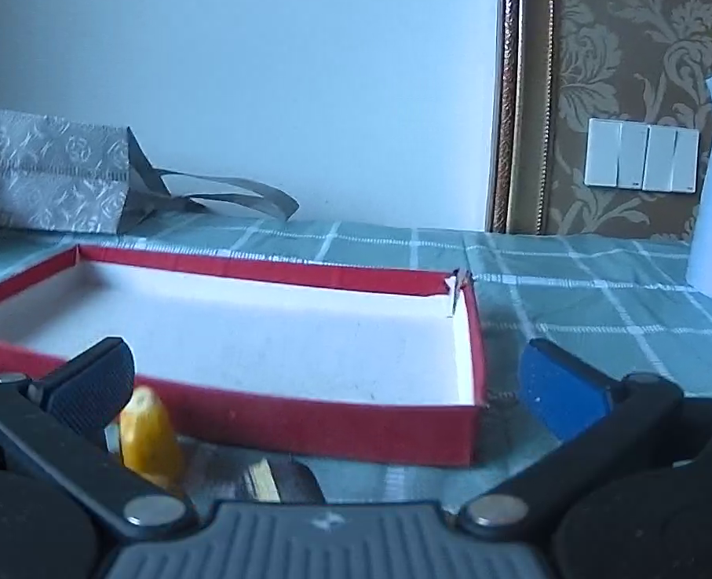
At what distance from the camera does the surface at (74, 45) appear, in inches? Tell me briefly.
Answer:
The surface at (74, 45) lies at roughly 32.2 inches from the camera.
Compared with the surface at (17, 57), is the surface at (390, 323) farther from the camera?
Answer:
No
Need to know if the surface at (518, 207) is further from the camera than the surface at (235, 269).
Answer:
Yes
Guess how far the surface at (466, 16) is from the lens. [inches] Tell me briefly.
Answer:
Relative to the camera, the surface at (466, 16) sits at a depth of 29.8 inches.
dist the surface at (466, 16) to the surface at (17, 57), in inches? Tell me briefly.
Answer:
The real-world distance between the surface at (466, 16) and the surface at (17, 57) is approximately 29.5 inches.
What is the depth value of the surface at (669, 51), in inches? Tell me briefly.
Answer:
The distance between the lens and the surface at (669, 51) is 26.7 inches.
